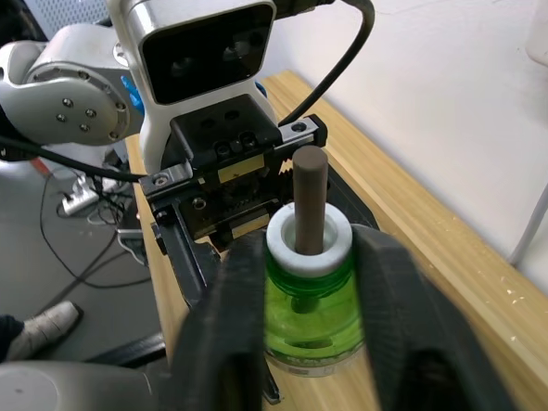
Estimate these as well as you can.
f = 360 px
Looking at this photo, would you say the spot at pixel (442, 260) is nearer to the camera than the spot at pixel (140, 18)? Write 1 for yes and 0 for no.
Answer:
0
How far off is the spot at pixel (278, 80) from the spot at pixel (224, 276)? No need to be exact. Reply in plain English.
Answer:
The distance from the spot at pixel (224, 276) to the spot at pixel (278, 80) is 547 millimeters.
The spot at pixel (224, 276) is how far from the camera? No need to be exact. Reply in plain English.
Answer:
Looking through the camera, the spot at pixel (224, 276) is about 77 millimeters away.
